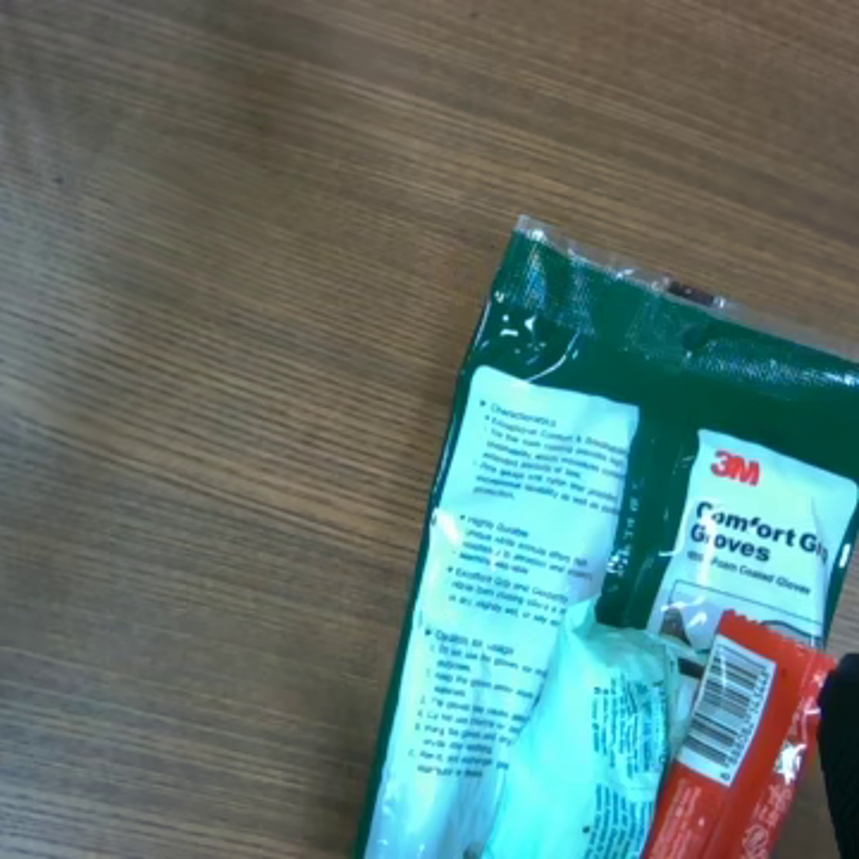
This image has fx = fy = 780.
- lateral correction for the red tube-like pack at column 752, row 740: right
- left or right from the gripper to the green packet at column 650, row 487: right
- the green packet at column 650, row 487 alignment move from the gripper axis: right by 6.9 cm and down by 4.4 cm
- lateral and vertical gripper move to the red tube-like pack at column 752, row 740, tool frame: right by 8.2 cm and down by 7.8 cm
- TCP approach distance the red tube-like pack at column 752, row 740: 6.4 cm
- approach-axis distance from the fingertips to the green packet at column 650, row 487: 12.7 cm
